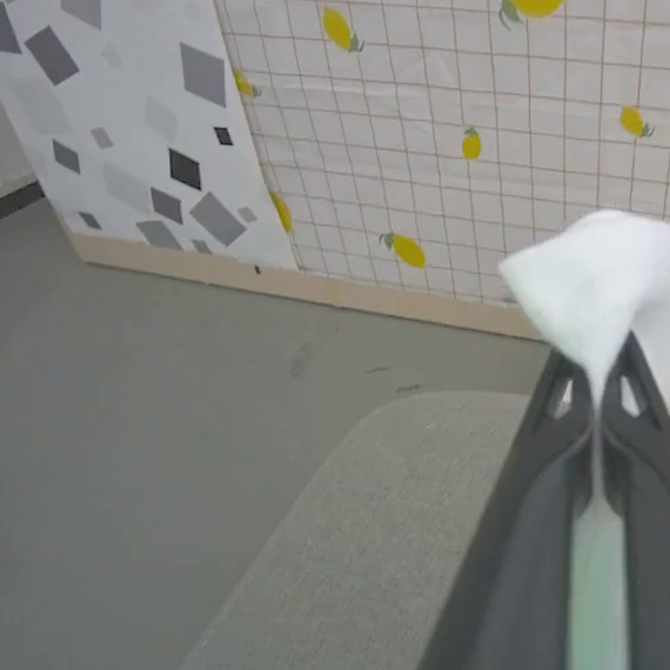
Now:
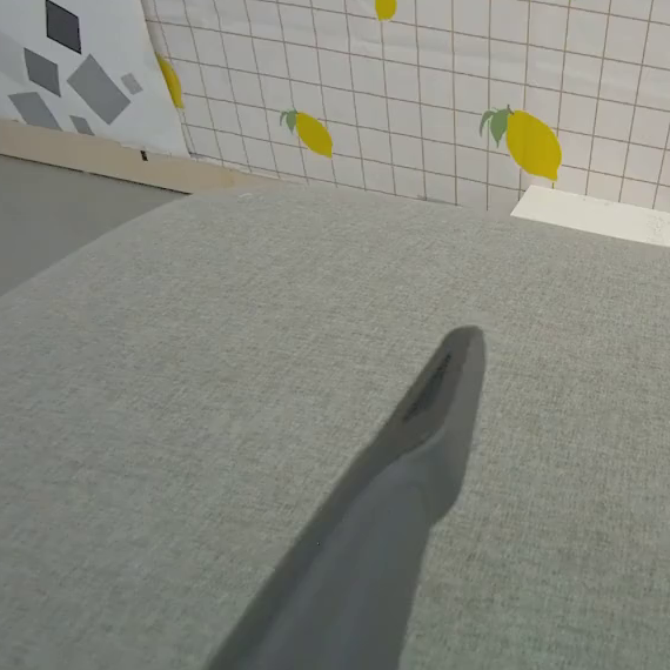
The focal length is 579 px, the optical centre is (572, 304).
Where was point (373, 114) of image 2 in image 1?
[461, 233]
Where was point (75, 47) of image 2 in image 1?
[196, 186]
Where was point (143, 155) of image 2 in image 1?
[257, 269]
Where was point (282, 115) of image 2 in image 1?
[381, 236]
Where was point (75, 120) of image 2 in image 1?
[196, 242]
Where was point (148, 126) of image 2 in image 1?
[262, 246]
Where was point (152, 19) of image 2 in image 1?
[265, 163]
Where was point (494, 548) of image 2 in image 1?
out of view
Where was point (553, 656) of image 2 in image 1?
out of view
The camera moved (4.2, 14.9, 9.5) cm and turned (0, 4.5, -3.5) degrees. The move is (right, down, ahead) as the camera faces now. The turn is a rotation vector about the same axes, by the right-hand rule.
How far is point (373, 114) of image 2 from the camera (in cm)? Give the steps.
In image 1: (461, 233)
Lens distortion: small
Without the rotation = (461, 233) rotated by (0, -4.5, 3.5) degrees = (418, 224)
Disparity in y = 224 - 114 = 110 px
Pixels from centre = 224 - 304 = -80 px
Depth = (focal length × move down - pixels from centre × move ahead) / disparity = (579 × 14.9 - (-80) × 9.5) / 110 = (8627.1 - (-760)) / 110 = 9387.1 / 110 = 85.3 cm
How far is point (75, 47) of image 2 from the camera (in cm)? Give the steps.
In image 1: (196, 186)
Lens distortion: too large to triangulate
Depth ≈ 87.4 cm
